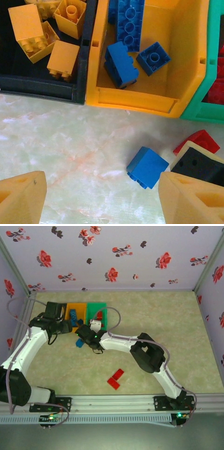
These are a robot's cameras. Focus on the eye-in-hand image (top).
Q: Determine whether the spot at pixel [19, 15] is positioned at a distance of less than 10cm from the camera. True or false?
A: false
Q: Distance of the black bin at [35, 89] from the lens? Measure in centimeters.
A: 21.6
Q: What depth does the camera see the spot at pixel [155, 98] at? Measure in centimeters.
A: 22.0
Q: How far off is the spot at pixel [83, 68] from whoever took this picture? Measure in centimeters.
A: 18.8
